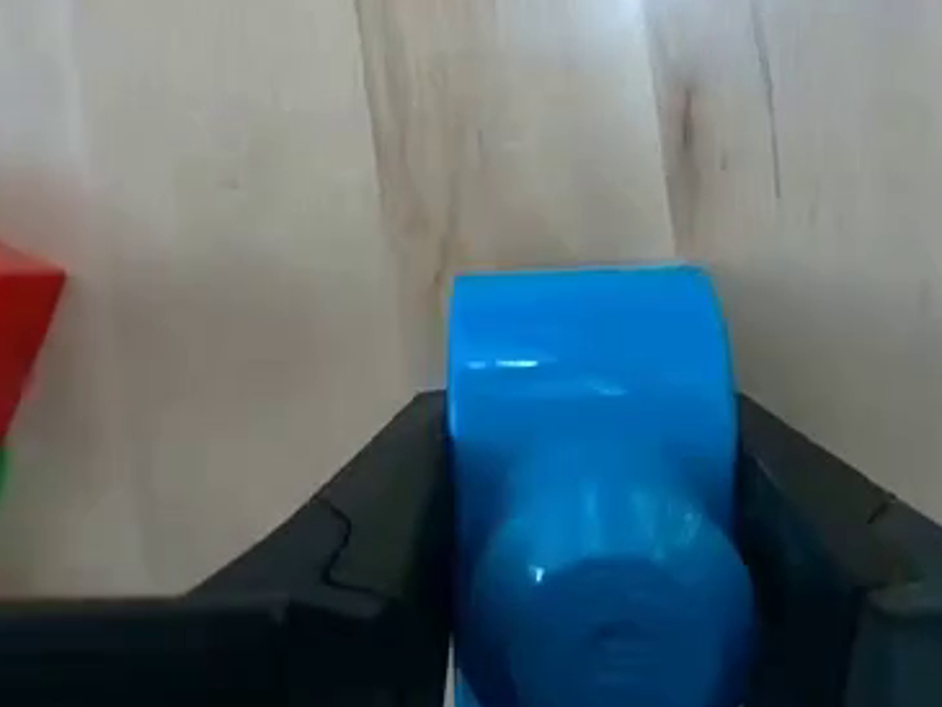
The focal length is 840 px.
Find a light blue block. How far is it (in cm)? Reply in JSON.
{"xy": [592, 478], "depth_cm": 7.7}
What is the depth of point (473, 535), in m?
0.085
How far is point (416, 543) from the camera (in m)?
0.071
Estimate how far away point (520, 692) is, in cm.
7.3
